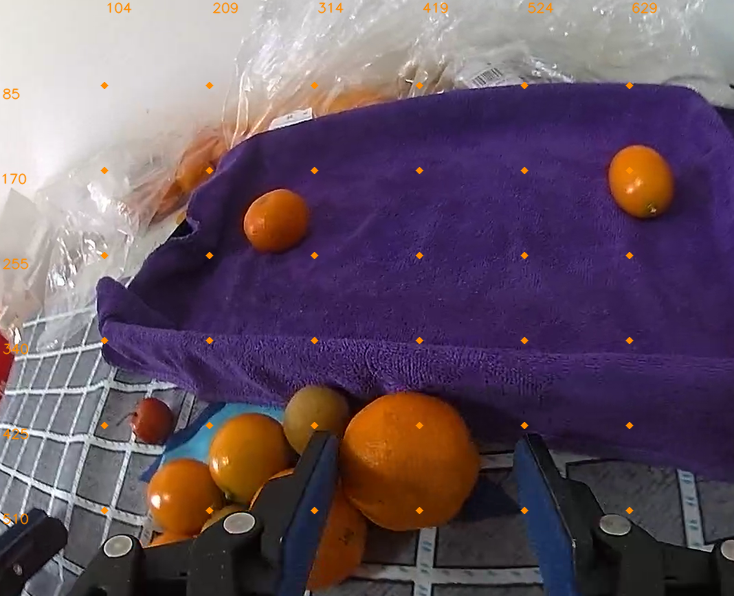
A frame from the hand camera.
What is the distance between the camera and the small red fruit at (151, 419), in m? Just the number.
0.181

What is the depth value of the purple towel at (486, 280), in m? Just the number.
0.173

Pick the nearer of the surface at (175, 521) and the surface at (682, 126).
surface at (175, 521)

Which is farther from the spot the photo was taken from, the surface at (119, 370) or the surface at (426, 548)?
surface at (119, 370)

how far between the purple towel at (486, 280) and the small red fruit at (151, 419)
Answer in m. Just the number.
0.169

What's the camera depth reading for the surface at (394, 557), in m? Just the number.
0.116

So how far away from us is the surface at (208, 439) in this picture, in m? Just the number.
0.178

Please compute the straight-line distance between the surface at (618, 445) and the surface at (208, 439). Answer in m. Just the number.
0.167

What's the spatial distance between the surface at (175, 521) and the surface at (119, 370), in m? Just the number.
0.144

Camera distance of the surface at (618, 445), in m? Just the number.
0.104

